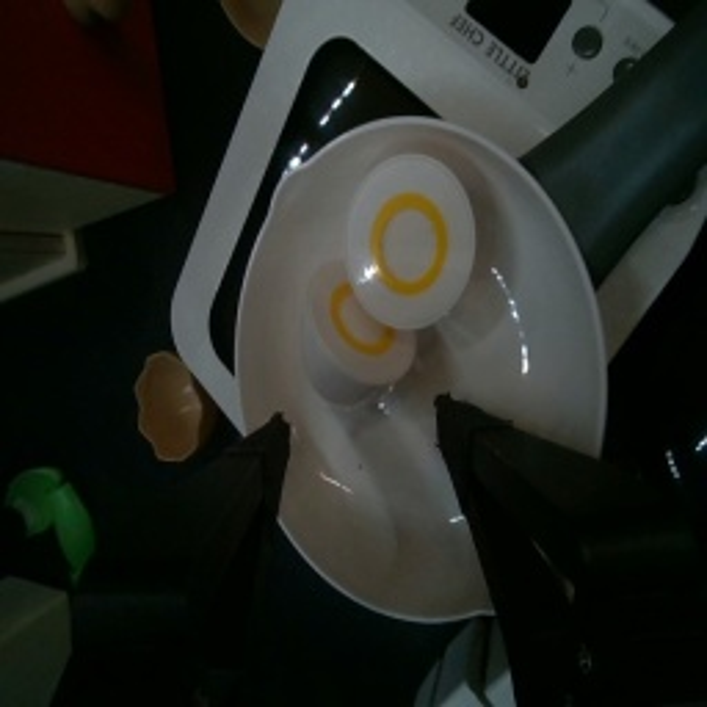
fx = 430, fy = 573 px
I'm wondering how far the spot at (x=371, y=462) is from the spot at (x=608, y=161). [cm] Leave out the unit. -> 11.0
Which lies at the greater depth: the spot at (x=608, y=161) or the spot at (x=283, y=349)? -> spot at (x=283, y=349)
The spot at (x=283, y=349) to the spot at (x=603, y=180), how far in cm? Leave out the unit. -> 11.4
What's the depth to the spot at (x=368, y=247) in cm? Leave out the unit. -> 14.0
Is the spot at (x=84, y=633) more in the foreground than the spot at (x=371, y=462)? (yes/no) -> Yes.
